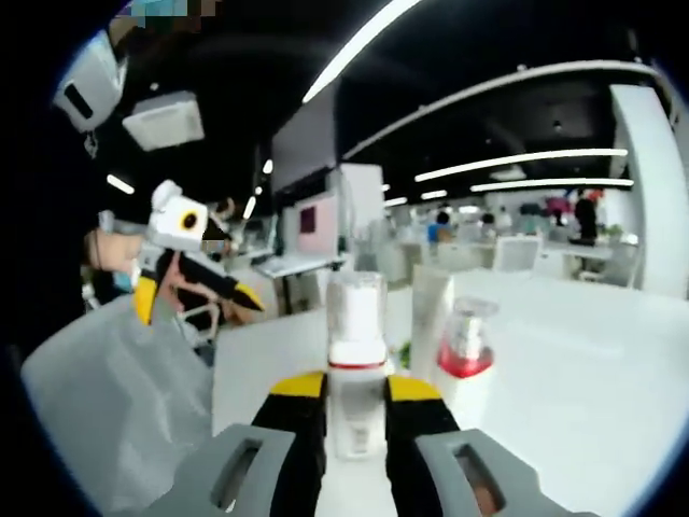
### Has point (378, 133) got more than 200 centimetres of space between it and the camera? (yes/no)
Yes

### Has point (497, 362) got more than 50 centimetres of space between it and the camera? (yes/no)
No

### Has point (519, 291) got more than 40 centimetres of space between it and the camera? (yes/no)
Yes

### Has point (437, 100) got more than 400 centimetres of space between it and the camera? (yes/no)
No

